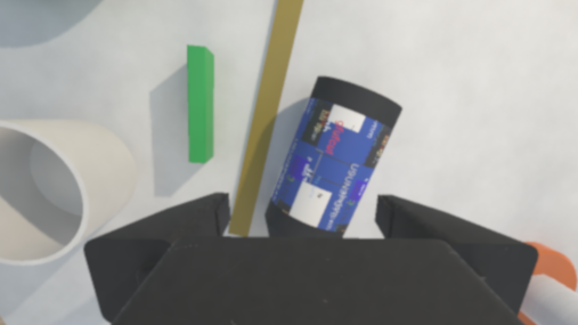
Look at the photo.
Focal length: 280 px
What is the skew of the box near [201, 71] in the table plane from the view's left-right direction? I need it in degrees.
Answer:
85
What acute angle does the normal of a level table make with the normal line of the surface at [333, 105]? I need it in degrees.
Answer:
37
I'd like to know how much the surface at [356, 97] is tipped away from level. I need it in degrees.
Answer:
16
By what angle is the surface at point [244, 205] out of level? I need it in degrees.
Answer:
0
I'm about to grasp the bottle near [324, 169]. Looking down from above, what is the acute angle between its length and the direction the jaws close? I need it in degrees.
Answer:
69
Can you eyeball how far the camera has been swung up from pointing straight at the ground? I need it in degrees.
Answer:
11
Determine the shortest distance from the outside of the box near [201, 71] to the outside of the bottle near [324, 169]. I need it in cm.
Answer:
5.3
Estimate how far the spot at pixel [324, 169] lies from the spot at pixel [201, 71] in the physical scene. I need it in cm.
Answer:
10.3
